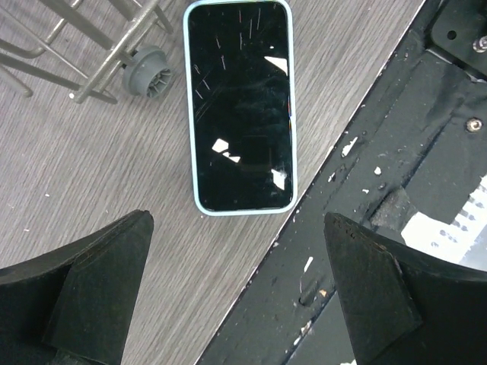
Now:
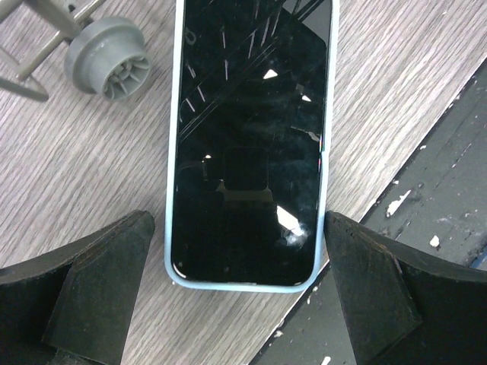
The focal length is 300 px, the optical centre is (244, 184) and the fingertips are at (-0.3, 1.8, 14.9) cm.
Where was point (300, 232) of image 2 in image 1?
[281, 172]
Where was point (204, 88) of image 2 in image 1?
[208, 82]
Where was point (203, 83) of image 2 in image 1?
[206, 78]
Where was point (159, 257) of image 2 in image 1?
[190, 200]
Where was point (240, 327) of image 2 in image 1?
[249, 241]
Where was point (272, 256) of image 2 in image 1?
[265, 189]
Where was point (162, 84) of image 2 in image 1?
[179, 83]
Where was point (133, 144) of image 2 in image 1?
[165, 126]
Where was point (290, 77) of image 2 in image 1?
[264, 68]
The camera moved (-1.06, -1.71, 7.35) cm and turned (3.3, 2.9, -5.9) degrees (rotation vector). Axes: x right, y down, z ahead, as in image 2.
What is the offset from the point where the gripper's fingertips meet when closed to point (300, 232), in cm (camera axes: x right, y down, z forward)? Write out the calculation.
Same point in image 1: (281, 172)
Lens distortion: small
Corrected for the turn = (281, 172) rotated by (-3.3, -2.9, 5.9) degrees = (266, 192)
Parallax in y = 192 - 232 = -40 px
Pixels from centre = 192 - 184 = 8 px
Depth = (focal length × move down - pixels from centre × move ahead) / parallax = (300 × (-1.71) - 8 × 7.35) / (-40) = (-513 - 58.8) / (-40) = -571.8 / (-40) = 14.3 cm
Right of the camera = (x - centre x) × depth / focal length = (300 - 244) × 14.3 / 300 = 2.7 cm
Down from the camera = (y - centre y) × depth / focal length = (232 - 184) × 14.3 / 300 = 2.3 cm
Offset = (right, down, depth) - fingertips = (2.7, 2.3, 14.3) - (-0.3, 1.8, 14.9) = (3.0, 0.5, -0.6) cm
Would closing now pinch that exact spot? maybe
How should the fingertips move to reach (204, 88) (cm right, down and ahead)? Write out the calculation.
Same point in image 1: (208, 82)
Lens distortion: small
Corrected for the turn = (208, 82) rotated by (-3.3, -2.9, 5.9) degrees = (203, 96)
Parallax in y = 96 - 88 = 8 px, too small to triangulate
Estimated depth ≈ 14.0 cm
Right of the camera = (x - centre x) × depth / focal length = (204 - 244) × 14.0 / 300 = -1.9 cm
Down from the camera = (y - centre y) × depth / focal length = (88 - 184) × 14.0 / 300 = -4.5 cm
Offset = (right, down, depth) - fingertips = (-1.9, -4.5, 14.0) - (-0.3, 1.8, 14.9) = (-1.6, -6.3, -0.9) cm
Would closing now pinch that exact spot? no
